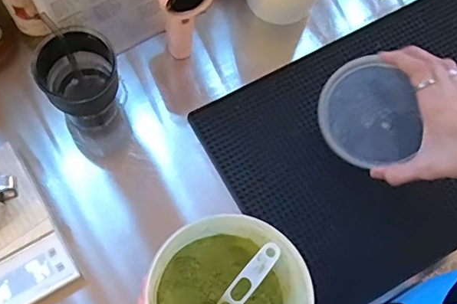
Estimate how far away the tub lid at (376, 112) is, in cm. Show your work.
Endpoints: (369, 55), (369, 170)
Actual size ≈ 13.1 cm
Apparent size = 170 - 55 = 115 px
Focal length ≈ 470 px
Distance from the camera = focal length · actual size / apparent size = 470 · 13.1 / 115 = 53.5 cm
